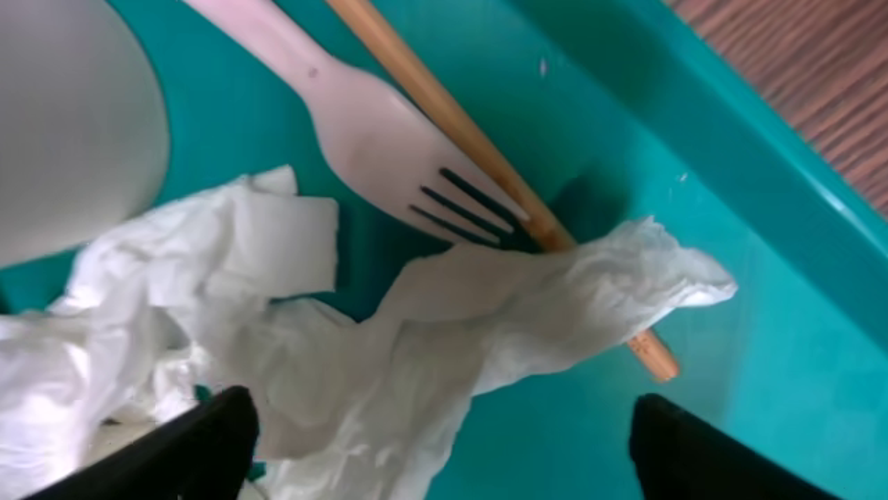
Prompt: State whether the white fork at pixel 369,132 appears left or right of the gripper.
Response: left

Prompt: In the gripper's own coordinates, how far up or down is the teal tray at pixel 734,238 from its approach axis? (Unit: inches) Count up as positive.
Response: +1.1

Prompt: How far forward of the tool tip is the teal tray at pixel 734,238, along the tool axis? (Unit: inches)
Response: 1.1

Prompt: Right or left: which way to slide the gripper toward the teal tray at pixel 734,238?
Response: right

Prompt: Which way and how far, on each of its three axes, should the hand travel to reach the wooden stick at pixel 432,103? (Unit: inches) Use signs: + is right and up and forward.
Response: (-0.1, +2.3, +1.3)

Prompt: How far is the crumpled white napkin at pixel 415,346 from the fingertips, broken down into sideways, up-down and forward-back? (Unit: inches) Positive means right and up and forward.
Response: (-0.3, +0.1, +0.7)

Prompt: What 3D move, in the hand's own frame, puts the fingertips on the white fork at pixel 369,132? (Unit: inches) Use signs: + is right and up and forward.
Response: (-0.6, +2.1, +1.1)

